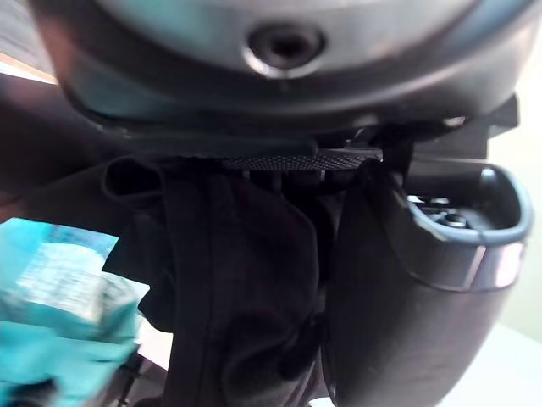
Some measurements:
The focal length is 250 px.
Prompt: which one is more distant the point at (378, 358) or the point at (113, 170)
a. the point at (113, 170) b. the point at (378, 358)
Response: a.

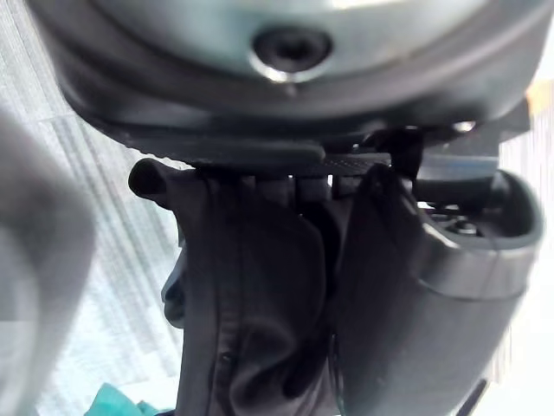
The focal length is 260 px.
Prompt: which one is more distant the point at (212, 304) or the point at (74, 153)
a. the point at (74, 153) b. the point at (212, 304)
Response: a.

